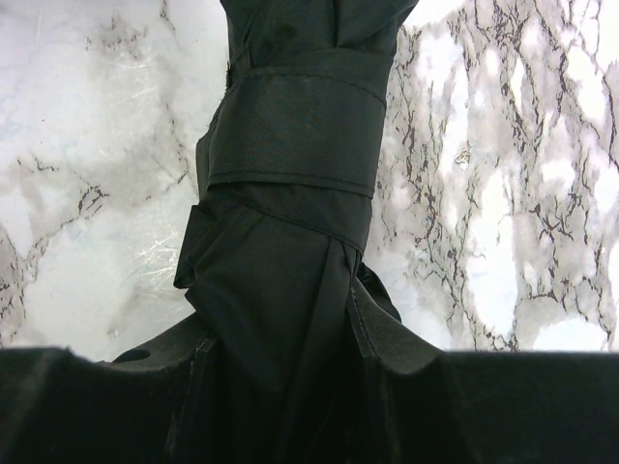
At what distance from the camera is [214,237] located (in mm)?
97

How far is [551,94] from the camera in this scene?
0.161 m

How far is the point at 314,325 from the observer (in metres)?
0.090

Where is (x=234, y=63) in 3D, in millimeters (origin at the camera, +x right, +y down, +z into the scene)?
(-21, -47, 103)

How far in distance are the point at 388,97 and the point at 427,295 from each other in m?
0.087

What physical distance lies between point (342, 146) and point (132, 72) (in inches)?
3.70

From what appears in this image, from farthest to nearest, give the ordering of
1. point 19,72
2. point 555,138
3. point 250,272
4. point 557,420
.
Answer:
point 555,138 > point 19,72 > point 250,272 > point 557,420

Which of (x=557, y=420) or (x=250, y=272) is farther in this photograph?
(x=250, y=272)

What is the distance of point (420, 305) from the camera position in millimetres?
170

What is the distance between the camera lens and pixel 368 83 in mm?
101

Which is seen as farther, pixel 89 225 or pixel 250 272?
pixel 89 225

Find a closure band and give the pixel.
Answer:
(296, 130)

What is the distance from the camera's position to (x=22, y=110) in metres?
0.138

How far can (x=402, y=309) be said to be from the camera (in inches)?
6.67

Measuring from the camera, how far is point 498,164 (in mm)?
164

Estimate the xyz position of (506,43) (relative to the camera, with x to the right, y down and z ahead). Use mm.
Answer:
(80, -79, 155)

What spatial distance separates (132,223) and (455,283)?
0.458 feet

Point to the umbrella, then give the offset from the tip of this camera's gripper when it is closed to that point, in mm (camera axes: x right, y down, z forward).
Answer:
(290, 251), offset (1, -15, -56)

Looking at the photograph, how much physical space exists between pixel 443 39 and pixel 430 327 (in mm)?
123
